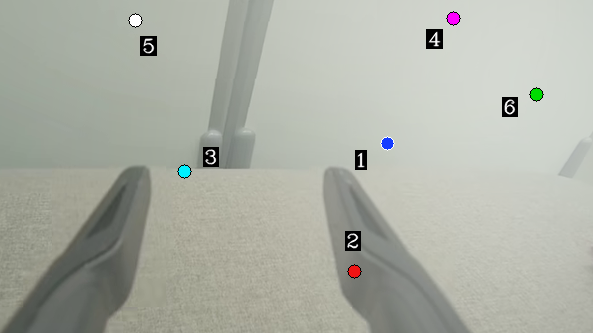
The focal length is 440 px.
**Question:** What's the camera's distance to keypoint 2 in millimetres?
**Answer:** 90 mm from the camera.

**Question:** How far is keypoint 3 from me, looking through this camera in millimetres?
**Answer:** Approximately 380 mm.

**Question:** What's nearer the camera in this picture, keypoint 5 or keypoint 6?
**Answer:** Keypoint 5 is nearer.

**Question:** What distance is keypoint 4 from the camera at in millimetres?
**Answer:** 800 mm or so.

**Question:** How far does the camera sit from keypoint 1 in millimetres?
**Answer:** Estimated at 901 mm.

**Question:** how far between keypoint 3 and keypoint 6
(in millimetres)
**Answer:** I'd say 875 mm.

